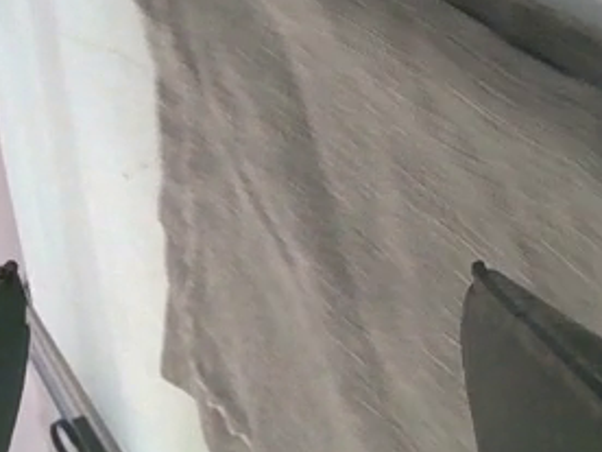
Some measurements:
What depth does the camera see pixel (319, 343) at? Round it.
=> 30 centimetres
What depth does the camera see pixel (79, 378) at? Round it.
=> 72 centimetres
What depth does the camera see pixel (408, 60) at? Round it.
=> 22 centimetres
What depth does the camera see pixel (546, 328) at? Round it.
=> 11 centimetres
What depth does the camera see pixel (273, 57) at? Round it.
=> 28 centimetres
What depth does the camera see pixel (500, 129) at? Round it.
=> 20 centimetres
